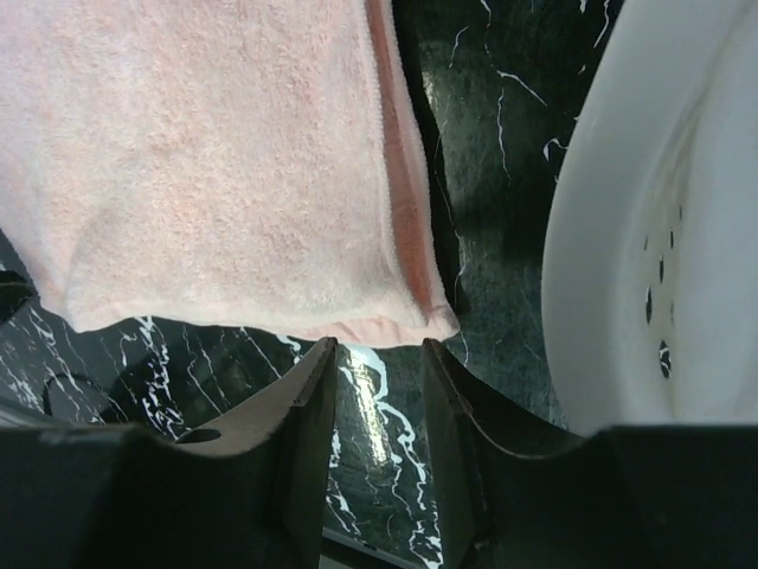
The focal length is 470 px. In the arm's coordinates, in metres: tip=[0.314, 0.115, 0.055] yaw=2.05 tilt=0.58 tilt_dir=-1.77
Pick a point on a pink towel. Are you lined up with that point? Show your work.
Pink towel: at (211, 159)
Spot straight below the gripper: (418, 302)
Gap right in the image ≈ -0.097 m
Gap up in the image ≈ 0.044 m
Image right, in the arm's axes = (cos(yaw), sin(yaw)) = (cos(2.05), sin(2.05)) = (-0.461, 0.887)
Image up, in the arm's axes = (-sin(yaw), cos(yaw)) = (-0.887, -0.461)
Move = gap right * image right + gap up * image up = -0.097 * (-0.461, 0.887) + 0.044 * (-0.887, -0.461) = (0.006, -0.106) m
New position = tip + move = (0.314, 0.115) + (0.006, -0.106) = (0.320, 0.009) m
Length of the move = sqrt(0.006^2 + (-0.106)^2) = 0.106 m
Lined up (within 0.02 m)? 0.106 >= 0.02, so no
